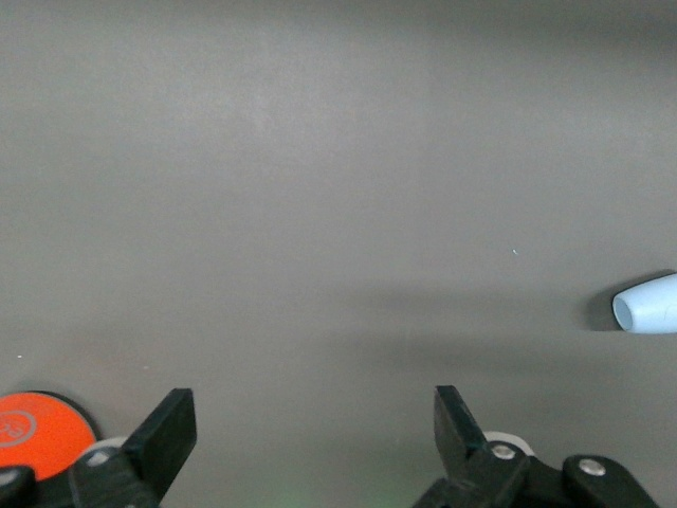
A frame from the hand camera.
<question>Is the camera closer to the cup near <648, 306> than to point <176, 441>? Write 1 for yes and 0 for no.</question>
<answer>0</answer>
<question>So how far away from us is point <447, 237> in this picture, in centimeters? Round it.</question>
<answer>About 56 cm from the camera.</answer>
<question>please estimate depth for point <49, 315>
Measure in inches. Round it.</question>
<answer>Looks like 23 in.</answer>
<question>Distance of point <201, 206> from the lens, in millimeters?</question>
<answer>About 551 mm from the camera.</answer>
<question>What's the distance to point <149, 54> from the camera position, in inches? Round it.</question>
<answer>Close to 20 in.</answer>
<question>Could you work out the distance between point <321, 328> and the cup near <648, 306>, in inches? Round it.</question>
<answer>Best guess: 17 in.</answer>
